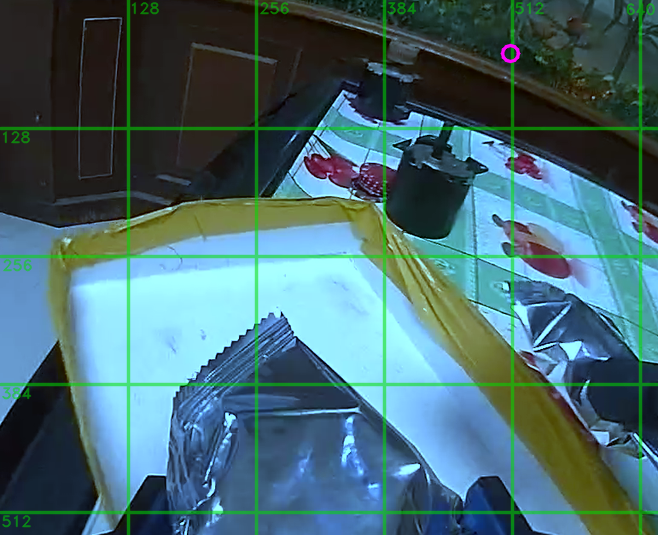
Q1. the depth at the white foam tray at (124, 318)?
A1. 240 mm

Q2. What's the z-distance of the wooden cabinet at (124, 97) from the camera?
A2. 1330 mm

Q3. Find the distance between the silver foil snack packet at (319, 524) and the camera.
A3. 99 mm

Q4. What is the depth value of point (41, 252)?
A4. 1363 mm

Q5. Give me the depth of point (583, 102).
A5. 1221 mm

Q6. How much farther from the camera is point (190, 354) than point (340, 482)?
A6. 132 mm

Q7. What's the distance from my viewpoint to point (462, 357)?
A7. 266 mm

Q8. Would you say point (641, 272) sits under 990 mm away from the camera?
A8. yes

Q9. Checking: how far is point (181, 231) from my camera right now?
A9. 258 mm

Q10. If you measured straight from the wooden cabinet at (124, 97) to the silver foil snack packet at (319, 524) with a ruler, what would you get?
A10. 1457 mm

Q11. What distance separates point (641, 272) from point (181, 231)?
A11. 470 mm

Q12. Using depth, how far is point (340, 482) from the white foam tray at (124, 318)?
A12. 169 mm

